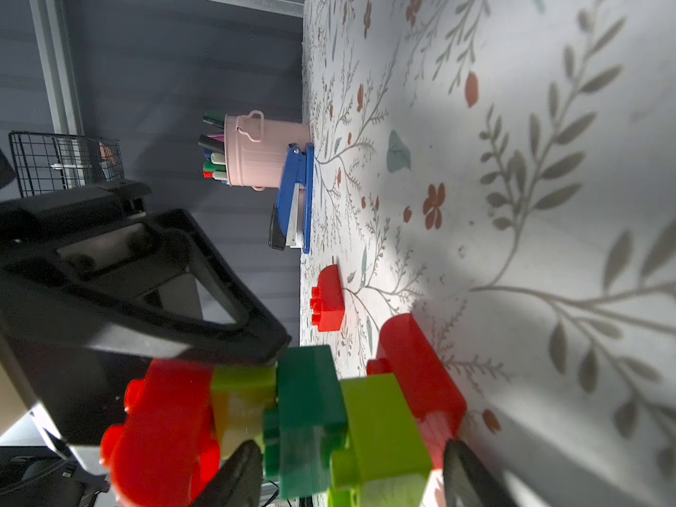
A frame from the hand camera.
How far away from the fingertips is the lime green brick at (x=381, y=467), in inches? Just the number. 0.6
